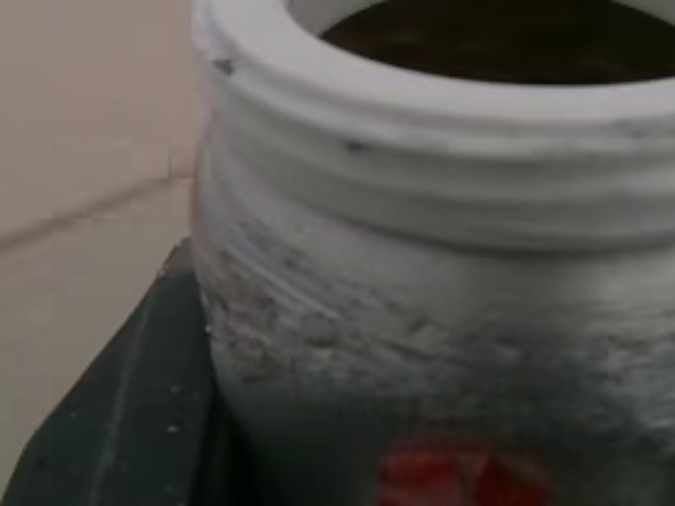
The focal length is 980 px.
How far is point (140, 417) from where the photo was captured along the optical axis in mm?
65

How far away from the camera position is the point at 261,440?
6.5cm

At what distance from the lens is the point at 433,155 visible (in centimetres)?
5.0

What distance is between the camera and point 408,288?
0.179 ft

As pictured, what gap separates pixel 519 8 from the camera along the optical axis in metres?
0.07

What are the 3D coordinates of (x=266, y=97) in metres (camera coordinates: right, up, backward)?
(-0.004, 0.009, -0.054)

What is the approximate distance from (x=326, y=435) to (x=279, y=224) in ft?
0.04

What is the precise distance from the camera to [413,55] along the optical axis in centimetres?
7.4

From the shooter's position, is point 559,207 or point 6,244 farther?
point 6,244

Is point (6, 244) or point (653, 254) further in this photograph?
point (6, 244)

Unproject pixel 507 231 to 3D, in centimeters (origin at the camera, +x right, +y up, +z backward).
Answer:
(0.9, 0.1, -5.2)

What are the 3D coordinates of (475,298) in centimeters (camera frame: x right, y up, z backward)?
(0.8, -0.2, -5.4)

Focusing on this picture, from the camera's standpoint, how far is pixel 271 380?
0.06m

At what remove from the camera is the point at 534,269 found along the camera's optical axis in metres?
0.05

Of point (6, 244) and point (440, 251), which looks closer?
point (440, 251)

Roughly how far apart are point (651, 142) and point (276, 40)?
22 millimetres

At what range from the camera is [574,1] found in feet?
0.23
